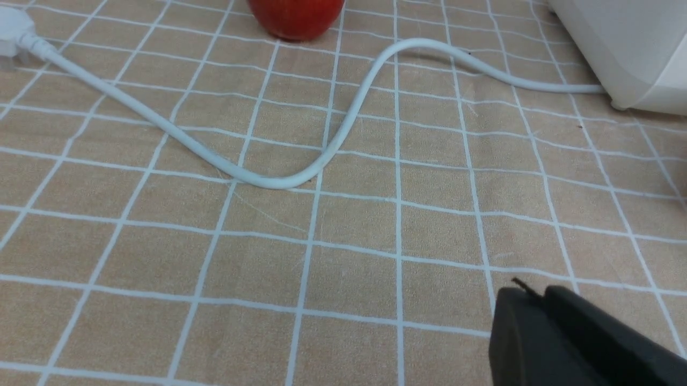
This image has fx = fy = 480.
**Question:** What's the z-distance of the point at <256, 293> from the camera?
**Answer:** I'd say 215mm.

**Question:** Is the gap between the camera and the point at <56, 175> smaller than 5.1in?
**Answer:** No.

